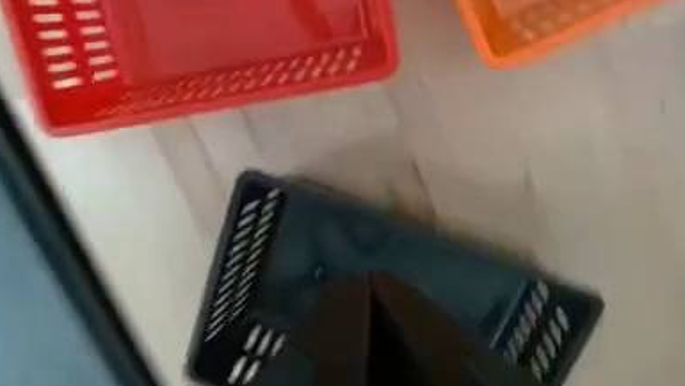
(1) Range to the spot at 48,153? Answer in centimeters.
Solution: 31 centimetres
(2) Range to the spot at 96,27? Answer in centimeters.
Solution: 27 centimetres
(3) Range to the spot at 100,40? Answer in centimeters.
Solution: 27 centimetres
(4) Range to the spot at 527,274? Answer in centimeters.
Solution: 26 centimetres
